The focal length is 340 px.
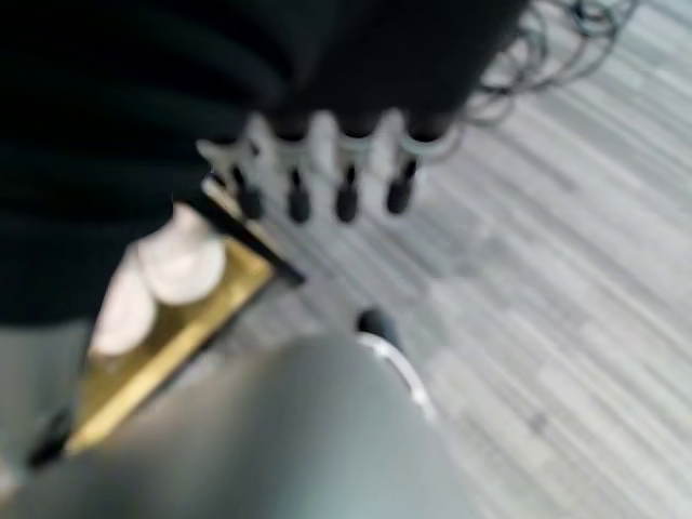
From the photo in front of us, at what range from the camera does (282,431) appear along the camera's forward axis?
0.09 m

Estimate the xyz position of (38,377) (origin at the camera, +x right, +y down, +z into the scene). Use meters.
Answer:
(-0.079, 0.028, 0.093)

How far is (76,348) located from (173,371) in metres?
0.63

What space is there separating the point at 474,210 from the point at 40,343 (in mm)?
655

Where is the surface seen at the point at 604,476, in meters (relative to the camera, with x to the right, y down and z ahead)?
(0.402, 0.293, 0.495)

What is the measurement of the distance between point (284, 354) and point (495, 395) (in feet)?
1.77

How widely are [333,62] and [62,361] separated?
4.06 inches

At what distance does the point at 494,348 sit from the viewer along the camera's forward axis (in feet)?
1.86

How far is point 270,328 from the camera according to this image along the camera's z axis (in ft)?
2.12

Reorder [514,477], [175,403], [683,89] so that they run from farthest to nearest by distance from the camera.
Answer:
[683,89], [514,477], [175,403]

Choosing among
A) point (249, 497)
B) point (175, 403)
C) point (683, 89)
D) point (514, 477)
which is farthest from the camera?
point (683, 89)

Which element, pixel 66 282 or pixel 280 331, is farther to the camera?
pixel 280 331

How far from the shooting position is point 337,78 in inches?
3.07

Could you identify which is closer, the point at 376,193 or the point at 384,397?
the point at 384,397

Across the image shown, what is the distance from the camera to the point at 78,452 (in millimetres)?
95

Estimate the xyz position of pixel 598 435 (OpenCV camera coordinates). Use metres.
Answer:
(0.402, 0.238, 0.510)

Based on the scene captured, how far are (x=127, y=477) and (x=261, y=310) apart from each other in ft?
1.91

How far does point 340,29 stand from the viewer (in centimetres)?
6.4

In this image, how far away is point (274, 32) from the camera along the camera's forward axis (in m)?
0.05

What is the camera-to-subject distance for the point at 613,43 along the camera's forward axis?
66.6 centimetres

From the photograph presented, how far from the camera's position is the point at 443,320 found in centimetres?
59.1

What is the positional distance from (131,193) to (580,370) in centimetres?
65.7
